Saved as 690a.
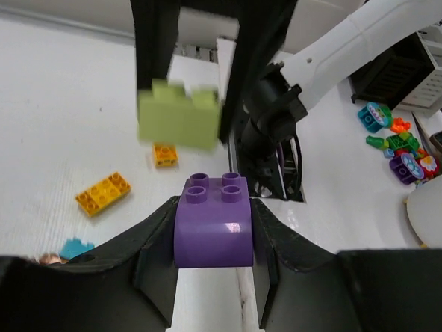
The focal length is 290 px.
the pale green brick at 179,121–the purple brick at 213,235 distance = 1.9 inches
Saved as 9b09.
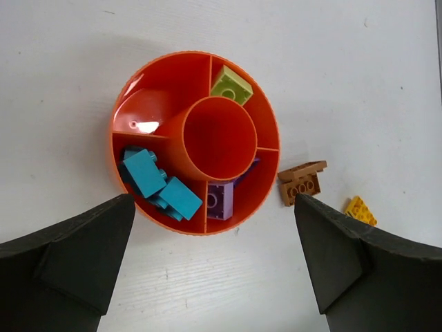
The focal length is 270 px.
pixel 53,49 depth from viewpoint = 9.8 inches
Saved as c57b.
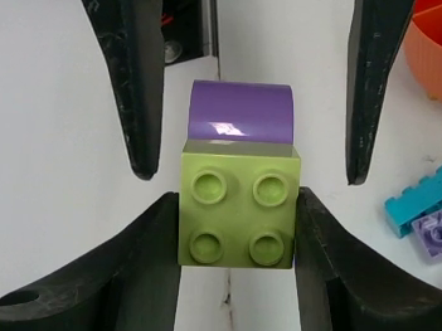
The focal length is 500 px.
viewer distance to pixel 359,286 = 3.0 inches
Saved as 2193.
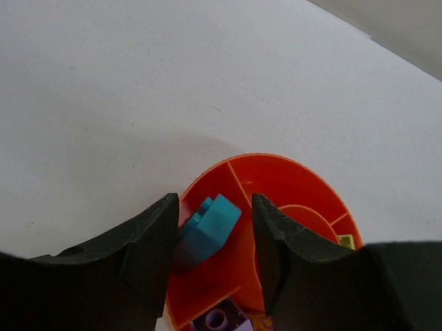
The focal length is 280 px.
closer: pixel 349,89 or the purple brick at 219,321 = the purple brick at 219,321
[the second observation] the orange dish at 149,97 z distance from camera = 10.7 inches
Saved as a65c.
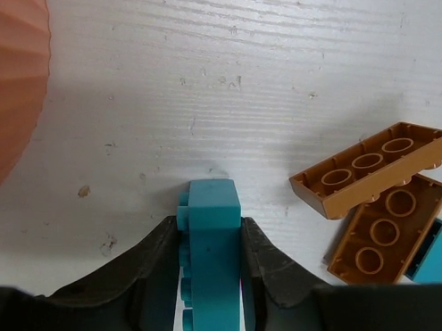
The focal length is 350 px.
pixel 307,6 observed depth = 5.8 inches
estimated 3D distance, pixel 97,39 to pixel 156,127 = 1.5 inches
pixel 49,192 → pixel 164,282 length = 2.8 inches
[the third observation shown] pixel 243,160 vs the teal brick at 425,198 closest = pixel 243,160
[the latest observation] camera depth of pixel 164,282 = 3.9 inches
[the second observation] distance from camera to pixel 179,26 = 12.3 inches
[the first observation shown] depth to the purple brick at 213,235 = 4.5 inches
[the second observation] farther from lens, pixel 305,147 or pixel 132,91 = pixel 305,147
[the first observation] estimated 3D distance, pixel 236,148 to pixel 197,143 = 14.5 inches
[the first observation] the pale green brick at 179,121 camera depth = 4.6 inches
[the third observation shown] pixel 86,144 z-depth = 21.3 inches
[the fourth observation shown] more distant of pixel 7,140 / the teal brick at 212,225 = pixel 7,140
